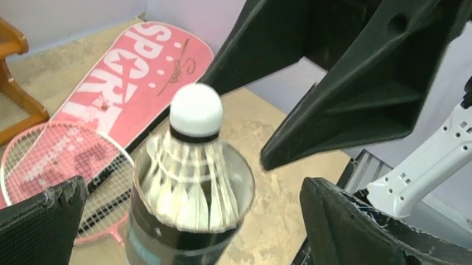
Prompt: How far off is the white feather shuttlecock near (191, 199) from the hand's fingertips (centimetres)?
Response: 2.4

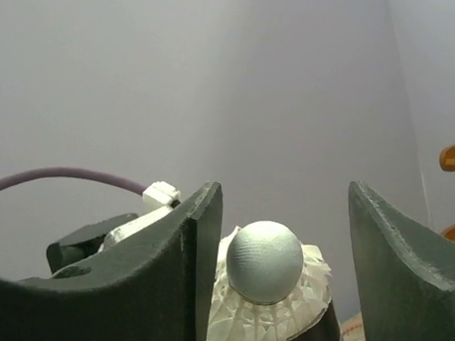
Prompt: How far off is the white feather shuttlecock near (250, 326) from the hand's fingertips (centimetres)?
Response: 6.6

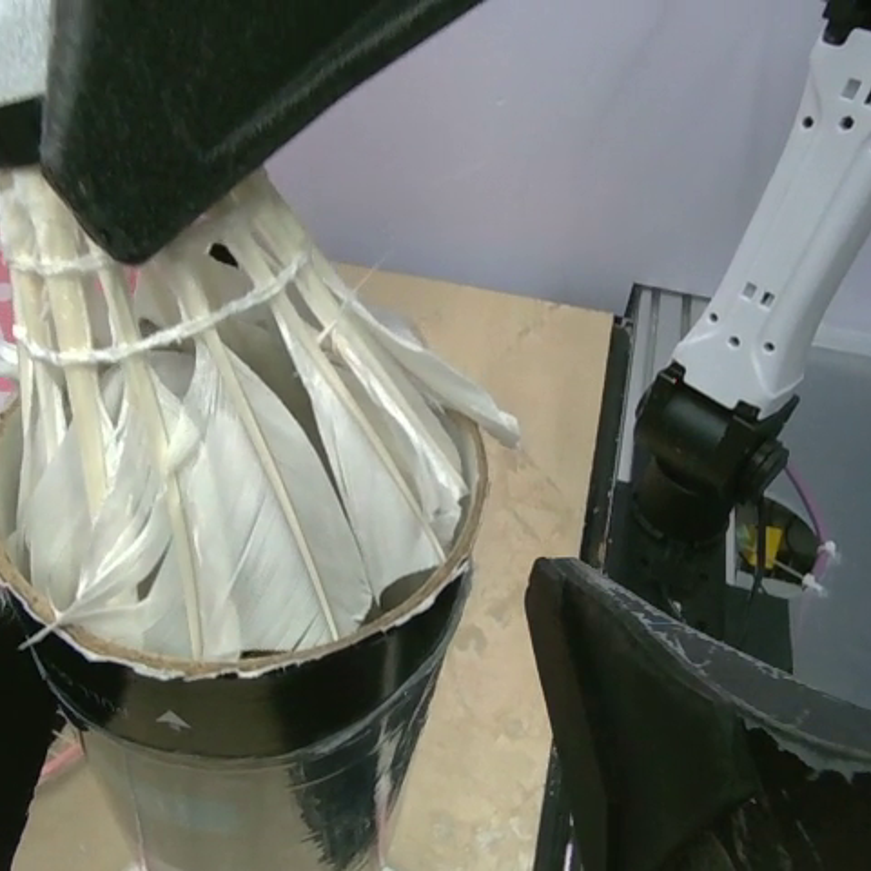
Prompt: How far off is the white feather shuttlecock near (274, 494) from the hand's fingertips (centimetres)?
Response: 6.5

